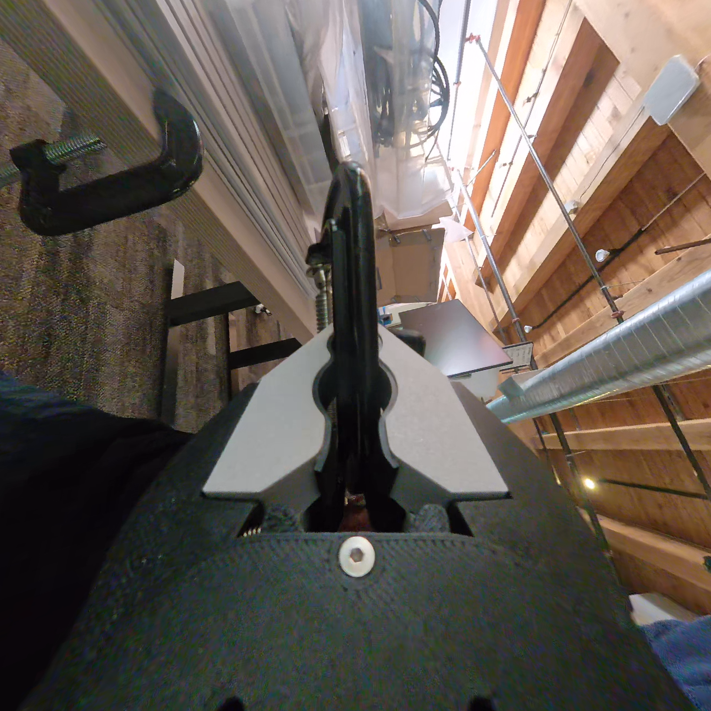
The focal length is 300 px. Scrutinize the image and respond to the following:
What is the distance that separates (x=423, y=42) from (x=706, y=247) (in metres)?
2.932

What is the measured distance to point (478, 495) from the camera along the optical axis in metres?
0.064

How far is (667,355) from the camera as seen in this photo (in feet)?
6.023

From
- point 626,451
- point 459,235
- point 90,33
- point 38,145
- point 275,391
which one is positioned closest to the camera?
point 275,391

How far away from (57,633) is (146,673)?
343 mm

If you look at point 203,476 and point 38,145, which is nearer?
point 203,476

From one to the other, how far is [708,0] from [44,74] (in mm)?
3227

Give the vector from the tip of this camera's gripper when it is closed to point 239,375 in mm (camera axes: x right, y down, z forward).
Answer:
(-652, 129, 1518)

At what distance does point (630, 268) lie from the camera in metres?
3.063

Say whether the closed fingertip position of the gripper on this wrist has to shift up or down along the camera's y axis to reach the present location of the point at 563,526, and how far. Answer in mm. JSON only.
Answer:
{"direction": "down", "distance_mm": 49}

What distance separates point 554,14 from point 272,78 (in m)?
5.024

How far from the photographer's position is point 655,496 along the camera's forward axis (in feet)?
11.261

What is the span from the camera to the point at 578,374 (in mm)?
2760

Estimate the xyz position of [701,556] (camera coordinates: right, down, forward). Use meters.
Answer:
(3.282, 1.904, 2.832)

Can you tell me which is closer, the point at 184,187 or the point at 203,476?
the point at 203,476

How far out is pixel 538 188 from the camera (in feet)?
13.917

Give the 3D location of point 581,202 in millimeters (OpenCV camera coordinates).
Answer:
(2348, -1589, 3103)

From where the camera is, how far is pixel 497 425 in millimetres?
80

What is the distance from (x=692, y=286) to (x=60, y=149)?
2.494m

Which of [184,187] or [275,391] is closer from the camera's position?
[275,391]

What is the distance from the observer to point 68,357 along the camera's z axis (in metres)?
0.790

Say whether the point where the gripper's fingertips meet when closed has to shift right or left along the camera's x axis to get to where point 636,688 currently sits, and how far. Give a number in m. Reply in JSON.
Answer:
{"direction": "right", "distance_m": 0.037}

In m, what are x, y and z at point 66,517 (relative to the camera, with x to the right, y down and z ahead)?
(-0.204, 0.114, 0.210)

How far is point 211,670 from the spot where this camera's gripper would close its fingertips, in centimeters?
12.8

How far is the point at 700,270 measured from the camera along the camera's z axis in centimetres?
214.5

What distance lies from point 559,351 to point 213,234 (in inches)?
190.30

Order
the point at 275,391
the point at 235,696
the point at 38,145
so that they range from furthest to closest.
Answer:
the point at 38,145, the point at 275,391, the point at 235,696
